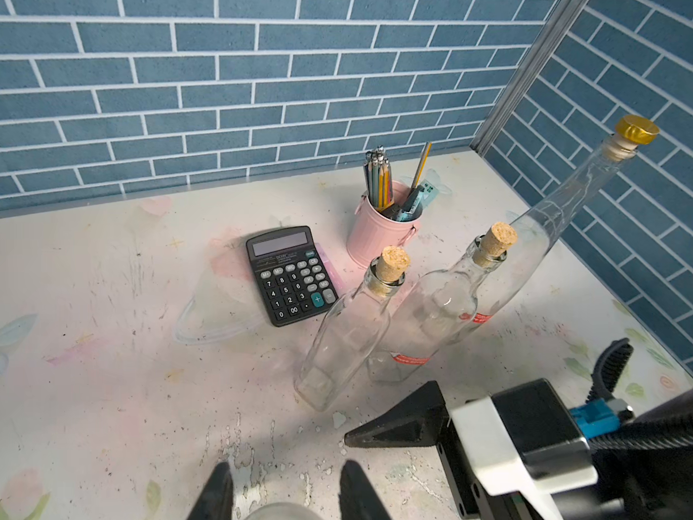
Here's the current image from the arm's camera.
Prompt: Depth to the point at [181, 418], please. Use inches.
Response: Roughly 15.6 in from the viewpoint.

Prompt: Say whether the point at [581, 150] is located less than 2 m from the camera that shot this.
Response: yes

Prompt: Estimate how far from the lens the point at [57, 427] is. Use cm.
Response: 34.6 cm or so.

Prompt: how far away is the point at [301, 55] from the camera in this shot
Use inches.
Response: Maybe 22.5 in.

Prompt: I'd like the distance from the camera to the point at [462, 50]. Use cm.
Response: I'd say 73.9 cm.

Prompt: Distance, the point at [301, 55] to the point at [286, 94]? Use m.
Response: Somewhere around 0.063 m.

